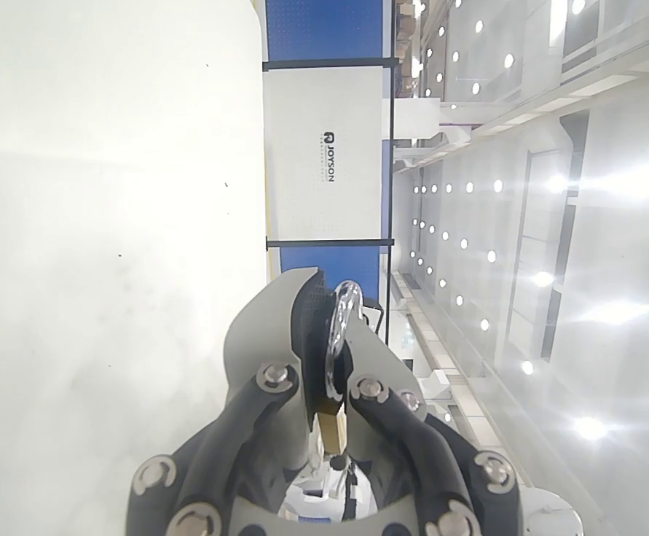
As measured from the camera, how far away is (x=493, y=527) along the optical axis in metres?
0.061

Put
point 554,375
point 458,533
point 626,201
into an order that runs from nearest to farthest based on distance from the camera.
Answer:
point 458,533 < point 626,201 < point 554,375

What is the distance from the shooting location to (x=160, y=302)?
0.301 m

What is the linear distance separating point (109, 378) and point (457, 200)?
6.813 m

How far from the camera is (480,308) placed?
570.6 cm

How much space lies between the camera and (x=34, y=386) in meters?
0.173

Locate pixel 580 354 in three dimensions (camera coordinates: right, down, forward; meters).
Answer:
(2.770, 0.915, 3.524)

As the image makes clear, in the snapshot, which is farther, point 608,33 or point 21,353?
point 608,33

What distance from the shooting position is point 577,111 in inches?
146.61

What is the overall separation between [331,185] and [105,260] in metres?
2.872

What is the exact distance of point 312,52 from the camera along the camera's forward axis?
2.793 metres

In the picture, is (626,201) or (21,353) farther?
(626,201)

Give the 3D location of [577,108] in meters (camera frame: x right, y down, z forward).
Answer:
(2.728, -1.728, 3.702)

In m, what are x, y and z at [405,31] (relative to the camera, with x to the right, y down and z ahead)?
(1.382, -4.031, 6.162)

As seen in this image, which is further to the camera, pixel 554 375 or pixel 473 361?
pixel 473 361

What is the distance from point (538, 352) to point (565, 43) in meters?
3.612

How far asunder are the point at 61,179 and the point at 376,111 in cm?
295.9

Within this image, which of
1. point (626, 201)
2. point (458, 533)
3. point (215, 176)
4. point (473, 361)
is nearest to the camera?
point (458, 533)

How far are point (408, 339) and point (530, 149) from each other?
3644mm

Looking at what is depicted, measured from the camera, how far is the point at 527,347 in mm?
4426

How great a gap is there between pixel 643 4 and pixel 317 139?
308.8cm

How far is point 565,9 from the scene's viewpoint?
3.857 metres

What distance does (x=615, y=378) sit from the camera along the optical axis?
309.1 cm
